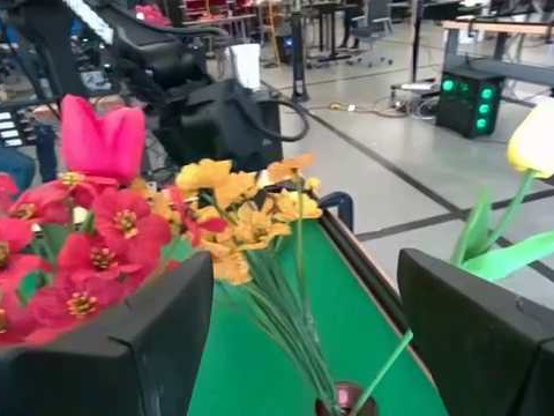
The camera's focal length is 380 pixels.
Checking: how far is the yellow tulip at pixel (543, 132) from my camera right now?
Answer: 0.23 m
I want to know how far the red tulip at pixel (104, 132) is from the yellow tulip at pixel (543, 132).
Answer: 0.25 m
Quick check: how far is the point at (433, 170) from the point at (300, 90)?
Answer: 2.72 m
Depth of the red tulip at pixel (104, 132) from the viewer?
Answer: 0.19 m
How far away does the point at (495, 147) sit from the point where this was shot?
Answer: 3.14 m
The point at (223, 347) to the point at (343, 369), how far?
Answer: 0.14 m
